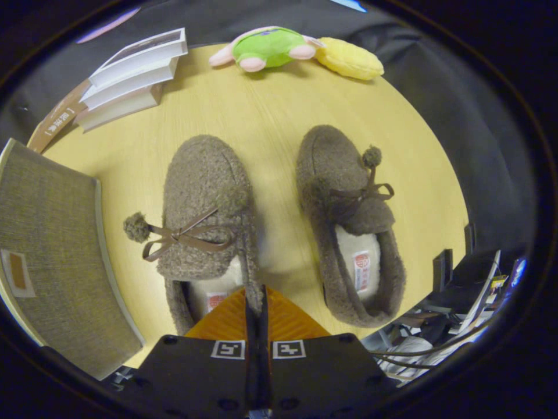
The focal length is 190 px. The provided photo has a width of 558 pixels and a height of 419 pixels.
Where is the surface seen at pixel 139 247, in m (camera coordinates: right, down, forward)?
(-0.163, 0.051, 0.177)

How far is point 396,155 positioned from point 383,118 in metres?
0.099

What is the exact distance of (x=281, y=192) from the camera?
21.8cm

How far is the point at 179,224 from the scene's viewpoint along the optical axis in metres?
0.125

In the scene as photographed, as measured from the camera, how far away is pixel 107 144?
0.624 feet

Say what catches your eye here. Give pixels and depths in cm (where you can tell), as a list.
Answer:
- round wooden table (267,116): 24.4 cm
- grey fabric storage box (52,250)
- yellow plush toy (351,57)

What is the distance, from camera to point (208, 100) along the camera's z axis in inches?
9.34

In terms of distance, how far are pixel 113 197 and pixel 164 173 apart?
0.280 feet

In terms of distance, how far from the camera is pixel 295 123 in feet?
0.812

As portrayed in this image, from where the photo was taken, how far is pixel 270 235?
0.670 feet

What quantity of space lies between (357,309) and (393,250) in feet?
0.225

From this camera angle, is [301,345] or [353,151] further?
[353,151]

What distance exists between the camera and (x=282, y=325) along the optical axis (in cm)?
8.6

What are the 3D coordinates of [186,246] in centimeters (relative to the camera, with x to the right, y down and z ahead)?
(-6.3, 2.9, 11.7)

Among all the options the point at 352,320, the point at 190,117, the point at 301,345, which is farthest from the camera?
the point at 190,117

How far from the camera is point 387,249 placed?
15.4cm

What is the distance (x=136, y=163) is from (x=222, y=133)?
12.7 centimetres

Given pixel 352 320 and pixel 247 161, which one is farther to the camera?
pixel 247 161
